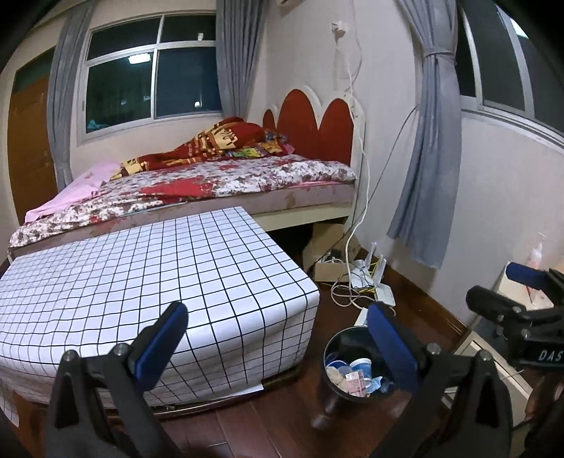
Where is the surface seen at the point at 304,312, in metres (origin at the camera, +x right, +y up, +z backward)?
(0.057, -0.142, -0.406)

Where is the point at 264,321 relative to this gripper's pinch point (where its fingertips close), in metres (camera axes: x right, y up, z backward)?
(-0.019, -0.107, -0.230)

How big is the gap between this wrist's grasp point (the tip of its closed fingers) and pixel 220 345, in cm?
26.4

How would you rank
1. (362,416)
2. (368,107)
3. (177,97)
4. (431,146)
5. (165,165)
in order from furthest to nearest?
(177,97)
(165,165)
(368,107)
(431,146)
(362,416)

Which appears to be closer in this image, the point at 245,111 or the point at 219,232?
the point at 219,232

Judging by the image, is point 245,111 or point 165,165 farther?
point 245,111

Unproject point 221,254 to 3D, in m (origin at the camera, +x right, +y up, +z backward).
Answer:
(-0.132, -0.034, -0.521)

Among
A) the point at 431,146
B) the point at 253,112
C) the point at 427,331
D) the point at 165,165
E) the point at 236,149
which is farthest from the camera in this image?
the point at 253,112

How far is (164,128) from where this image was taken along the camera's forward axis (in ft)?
5.724

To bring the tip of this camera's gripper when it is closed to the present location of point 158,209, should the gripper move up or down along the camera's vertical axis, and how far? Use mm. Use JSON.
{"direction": "up", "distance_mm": 153}

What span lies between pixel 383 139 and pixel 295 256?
844 mm

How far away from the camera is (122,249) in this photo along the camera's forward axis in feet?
1.759

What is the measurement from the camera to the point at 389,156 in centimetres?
93.5

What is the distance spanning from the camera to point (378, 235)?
3.686ft

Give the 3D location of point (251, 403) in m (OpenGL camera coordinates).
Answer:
(-0.074, -0.512, -0.534)

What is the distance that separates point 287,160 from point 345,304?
0.951m

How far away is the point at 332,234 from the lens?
49.41 inches

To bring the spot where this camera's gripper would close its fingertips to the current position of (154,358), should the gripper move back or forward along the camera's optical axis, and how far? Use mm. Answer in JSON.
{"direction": "back", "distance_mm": 59}

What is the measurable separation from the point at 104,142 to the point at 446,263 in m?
2.797

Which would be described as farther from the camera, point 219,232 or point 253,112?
point 253,112

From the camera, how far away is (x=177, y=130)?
71.34 inches

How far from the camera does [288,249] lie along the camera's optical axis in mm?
1349

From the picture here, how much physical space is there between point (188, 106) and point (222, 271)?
212.0 cm

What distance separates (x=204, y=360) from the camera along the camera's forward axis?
332 millimetres

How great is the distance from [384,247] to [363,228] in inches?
7.19

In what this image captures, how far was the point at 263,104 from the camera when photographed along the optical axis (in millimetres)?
2016

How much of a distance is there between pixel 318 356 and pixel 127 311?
25.59 inches
